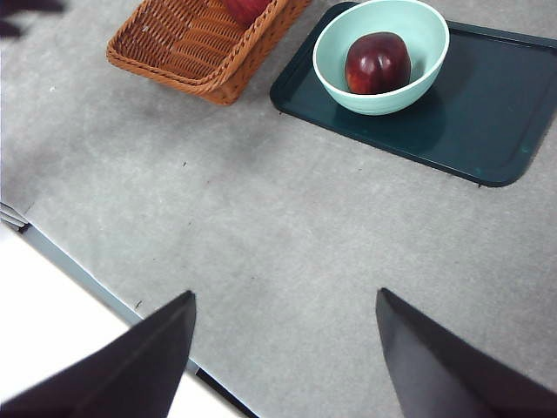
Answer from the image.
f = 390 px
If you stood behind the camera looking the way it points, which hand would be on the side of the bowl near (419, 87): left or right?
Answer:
Right.
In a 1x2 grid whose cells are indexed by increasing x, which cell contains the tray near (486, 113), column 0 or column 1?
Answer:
Column 1.
